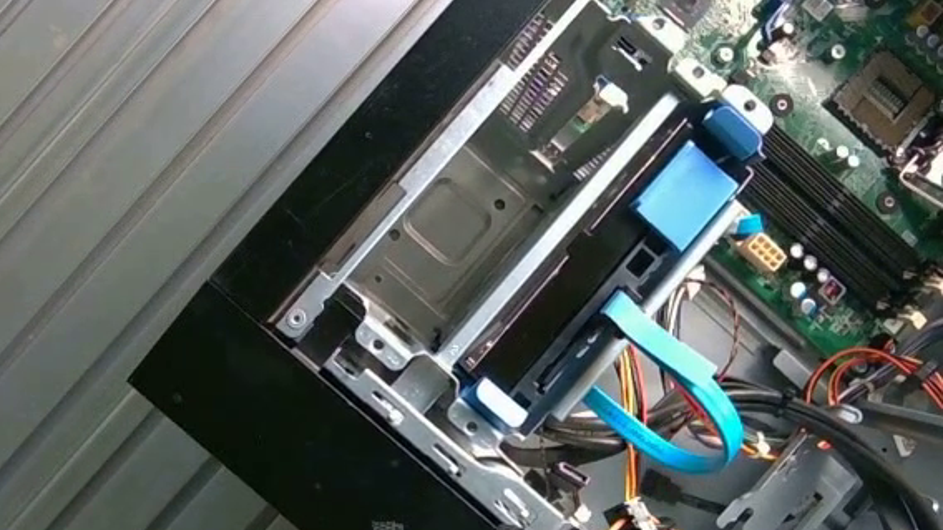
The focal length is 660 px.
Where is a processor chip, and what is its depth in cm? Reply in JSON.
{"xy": [885, 98], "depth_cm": 33.5}
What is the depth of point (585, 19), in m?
0.20
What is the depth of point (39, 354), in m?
0.35
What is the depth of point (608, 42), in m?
0.21
